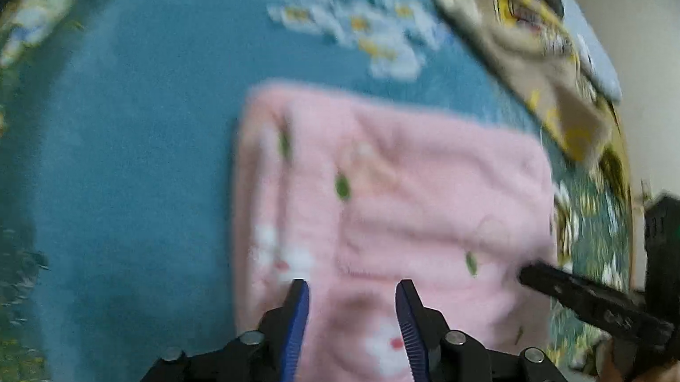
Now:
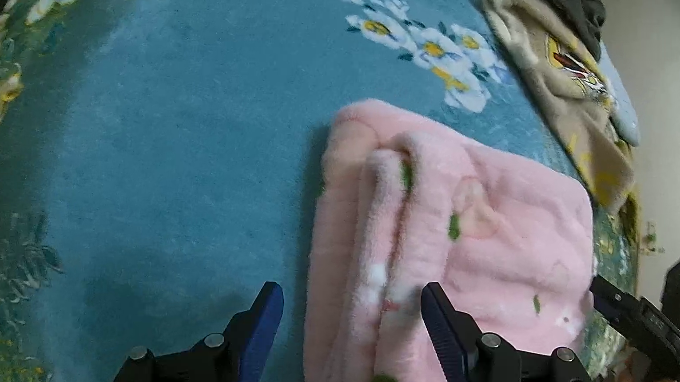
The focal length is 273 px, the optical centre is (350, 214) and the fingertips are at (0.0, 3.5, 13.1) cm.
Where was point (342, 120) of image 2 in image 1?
[245, 104]
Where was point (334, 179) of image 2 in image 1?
[242, 160]
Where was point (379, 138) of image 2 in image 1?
[272, 115]
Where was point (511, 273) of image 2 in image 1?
[418, 230]
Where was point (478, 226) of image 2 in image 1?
[373, 185]
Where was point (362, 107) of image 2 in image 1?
[260, 89]
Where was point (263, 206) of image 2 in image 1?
[195, 195]
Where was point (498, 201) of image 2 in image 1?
[397, 159]
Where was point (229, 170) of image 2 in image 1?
[166, 167]
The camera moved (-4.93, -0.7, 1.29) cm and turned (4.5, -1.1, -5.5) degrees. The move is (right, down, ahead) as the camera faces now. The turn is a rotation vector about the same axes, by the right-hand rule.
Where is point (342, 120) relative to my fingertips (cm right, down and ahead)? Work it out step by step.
Match in image 1: (245, 104)
Lens distortion: too large to triangulate
Depth by eye ≈ 14.6 cm
Right of the camera ≈ -0.4 cm
Down from the camera ≈ -5.3 cm
Offset = (right, down, depth) - fingertips = (-0.4, -5.3, 14.6) - (0.0, 3.5, 13.1) = (-0.4, -8.8, 1.5) cm
Between the fingers? no
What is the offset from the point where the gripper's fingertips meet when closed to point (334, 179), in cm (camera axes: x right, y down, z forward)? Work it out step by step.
Match in image 1: (242, 160)
Lens distortion: too large to triangulate
Depth by eye ≈ 14.2 cm
Right of the camera = (x - centre x) · depth / focal length = (334 - 350) · 14.2 / 273 = -0.8 cm
Down from the camera = (y - centre y) · depth / focal length = (179 - 214) · 14.2 / 273 = -1.8 cm
Offset = (right, down, depth) - fingertips = (-0.8, -1.8, 14.2) - (0.0, 3.5, 13.1) = (-0.8, -5.3, 1.1) cm
Between the fingers? no
